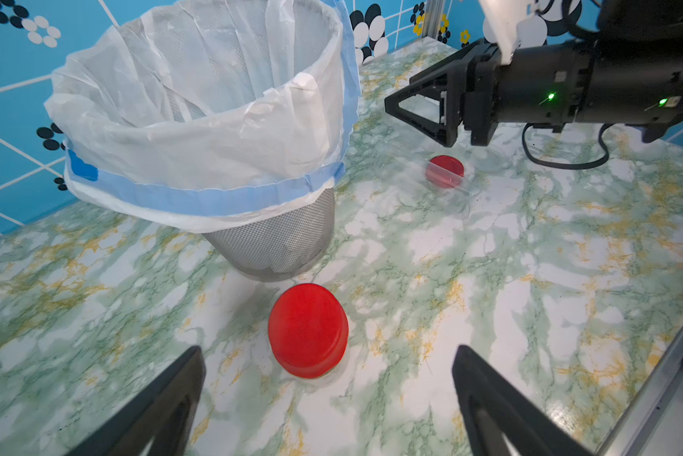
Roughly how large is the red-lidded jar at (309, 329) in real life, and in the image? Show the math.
Physical size ~ 6.8 cm
Edge pixels: (272, 350), (344, 310)
Size in the image = sqrt((344 - 272)**2 + (350 - 310)**2) = 82 px
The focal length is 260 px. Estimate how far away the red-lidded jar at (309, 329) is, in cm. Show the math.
Depth = focal length * physical size / size in the image = 260 * 6.8 / 82 = 21.6 cm
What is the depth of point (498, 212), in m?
0.428
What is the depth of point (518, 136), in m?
0.522
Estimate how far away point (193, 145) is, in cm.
17.2
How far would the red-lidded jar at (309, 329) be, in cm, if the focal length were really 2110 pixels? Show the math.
Depth = focal length * physical size / size in the image = 2110 * 6.8 / 82 = 175.0 cm
